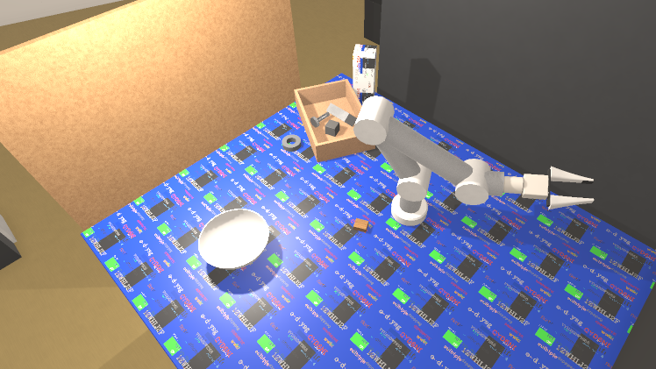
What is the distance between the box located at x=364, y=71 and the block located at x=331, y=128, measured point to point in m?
approximately 0.23 metres
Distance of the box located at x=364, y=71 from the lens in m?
approximately 1.37 metres
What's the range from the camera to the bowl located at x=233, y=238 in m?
approximately 1.13 metres
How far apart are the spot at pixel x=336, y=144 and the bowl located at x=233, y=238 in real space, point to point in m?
approximately 0.42 metres
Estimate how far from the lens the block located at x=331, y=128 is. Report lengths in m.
approximately 1.34 metres
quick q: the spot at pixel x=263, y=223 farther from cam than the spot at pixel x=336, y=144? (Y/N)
N
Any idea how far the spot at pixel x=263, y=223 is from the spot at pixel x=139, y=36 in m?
approximately 0.73 metres
